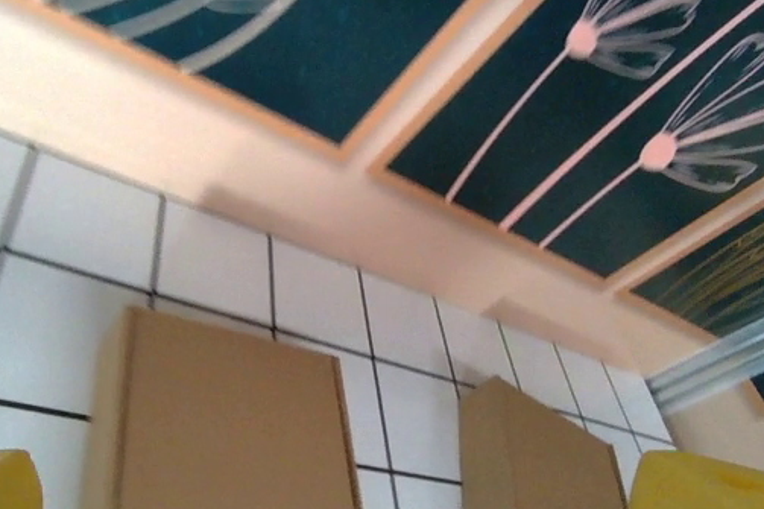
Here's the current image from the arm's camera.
Quick one: is the box located at (x=222, y=471) leftward of the tool tip? Answer: Yes.
